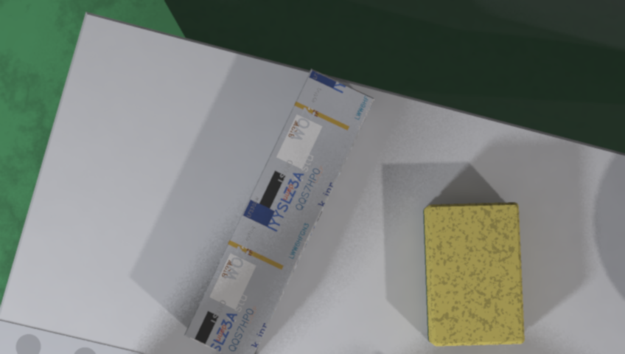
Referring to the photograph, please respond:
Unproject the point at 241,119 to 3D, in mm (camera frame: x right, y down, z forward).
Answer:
(-49, -40, 720)

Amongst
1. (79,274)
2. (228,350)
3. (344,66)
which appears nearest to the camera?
(228,350)

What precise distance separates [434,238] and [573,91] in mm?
328

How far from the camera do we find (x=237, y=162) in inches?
28.25

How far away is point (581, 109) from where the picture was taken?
1010 millimetres

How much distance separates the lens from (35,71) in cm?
157.5

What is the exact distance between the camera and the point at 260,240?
2.209ft

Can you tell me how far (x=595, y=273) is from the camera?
27.96 inches

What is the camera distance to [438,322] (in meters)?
0.68

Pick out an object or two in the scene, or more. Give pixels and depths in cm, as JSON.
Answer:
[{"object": "sponge", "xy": [473, 273], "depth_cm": 67.9}]

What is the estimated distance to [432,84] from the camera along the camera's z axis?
3.547ft

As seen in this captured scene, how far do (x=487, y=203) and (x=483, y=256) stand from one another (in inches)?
1.39

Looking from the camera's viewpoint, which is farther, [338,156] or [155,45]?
[155,45]

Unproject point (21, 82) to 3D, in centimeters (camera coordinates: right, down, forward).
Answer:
(-44.2, -14.3, 157.3)

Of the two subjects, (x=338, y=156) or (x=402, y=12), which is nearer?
(x=338, y=156)

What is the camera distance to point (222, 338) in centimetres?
66.8

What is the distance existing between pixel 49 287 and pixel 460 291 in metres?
0.28

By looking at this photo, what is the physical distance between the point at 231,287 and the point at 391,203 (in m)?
0.13
